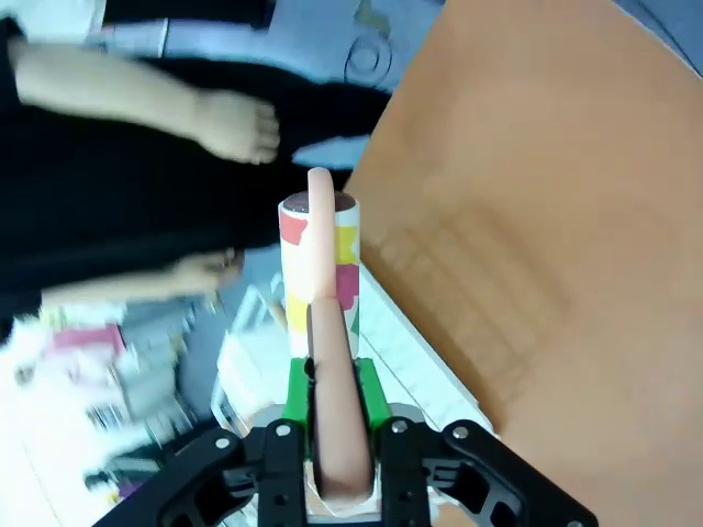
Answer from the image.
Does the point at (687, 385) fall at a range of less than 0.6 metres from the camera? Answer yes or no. yes
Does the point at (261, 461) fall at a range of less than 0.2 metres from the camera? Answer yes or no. yes
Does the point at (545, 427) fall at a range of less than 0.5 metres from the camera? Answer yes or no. yes
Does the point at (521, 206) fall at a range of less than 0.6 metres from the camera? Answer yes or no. yes
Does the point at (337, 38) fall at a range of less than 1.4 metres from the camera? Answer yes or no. yes
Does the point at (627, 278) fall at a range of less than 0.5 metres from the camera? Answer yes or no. yes
